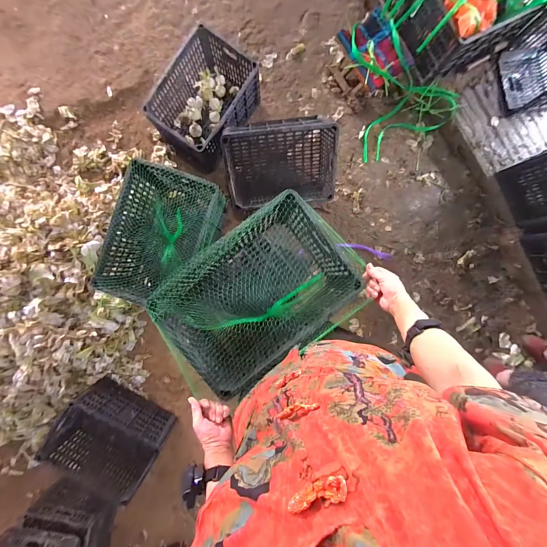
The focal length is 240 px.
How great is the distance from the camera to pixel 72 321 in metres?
1.124

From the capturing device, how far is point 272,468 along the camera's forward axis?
0.221 m

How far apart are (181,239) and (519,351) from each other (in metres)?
1.609

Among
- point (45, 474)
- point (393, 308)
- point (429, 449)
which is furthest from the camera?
point (45, 474)

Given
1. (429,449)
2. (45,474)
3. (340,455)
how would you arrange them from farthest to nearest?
1. (45,474)
2. (340,455)
3. (429,449)

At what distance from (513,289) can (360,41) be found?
4.313 feet

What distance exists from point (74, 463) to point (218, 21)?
2.262 metres

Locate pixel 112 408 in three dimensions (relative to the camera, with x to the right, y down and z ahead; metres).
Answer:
(-0.712, 0.595, 1.078)

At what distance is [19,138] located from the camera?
1186mm

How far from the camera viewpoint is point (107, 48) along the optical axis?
4.034 ft

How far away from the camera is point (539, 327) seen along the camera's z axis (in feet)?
3.644

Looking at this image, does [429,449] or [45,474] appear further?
[45,474]

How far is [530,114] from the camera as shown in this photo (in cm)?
105.3

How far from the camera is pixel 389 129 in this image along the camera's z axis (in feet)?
3.882

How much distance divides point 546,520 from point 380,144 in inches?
52.77

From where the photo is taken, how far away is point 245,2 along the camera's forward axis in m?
1.198

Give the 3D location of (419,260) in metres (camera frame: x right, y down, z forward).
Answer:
(0.715, -0.063, 1.195)

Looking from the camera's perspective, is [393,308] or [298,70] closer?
[393,308]

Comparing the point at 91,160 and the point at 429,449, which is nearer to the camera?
the point at 429,449

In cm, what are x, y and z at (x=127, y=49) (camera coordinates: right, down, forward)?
(-72.7, -111.5, 121.7)

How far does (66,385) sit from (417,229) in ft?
6.015

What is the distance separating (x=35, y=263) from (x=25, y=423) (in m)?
0.795

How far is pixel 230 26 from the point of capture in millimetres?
1216
